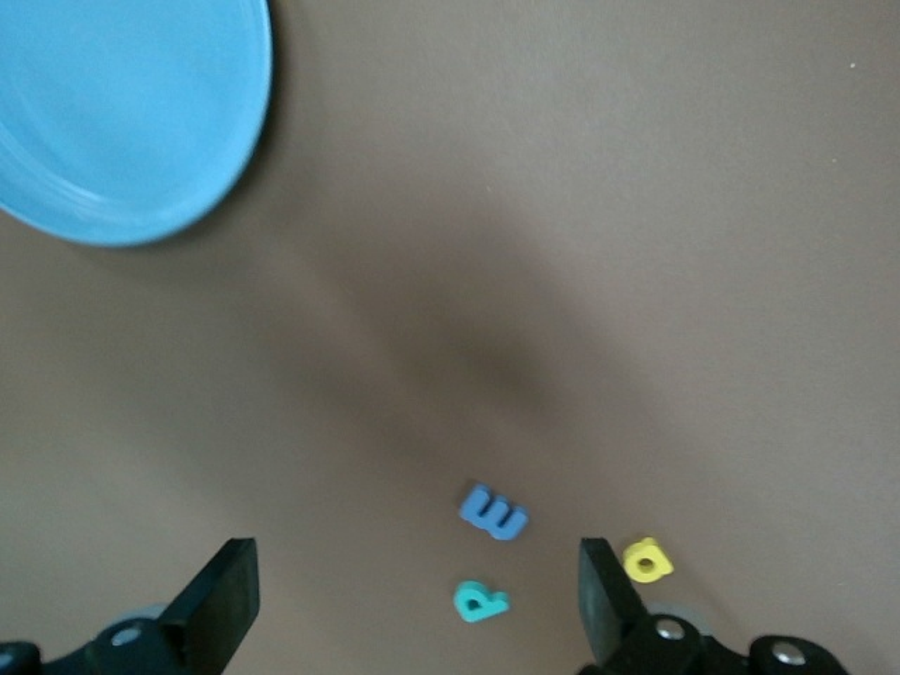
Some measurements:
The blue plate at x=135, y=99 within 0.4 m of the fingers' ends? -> yep
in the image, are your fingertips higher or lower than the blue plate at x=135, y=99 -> lower
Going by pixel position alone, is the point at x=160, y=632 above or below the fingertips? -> below
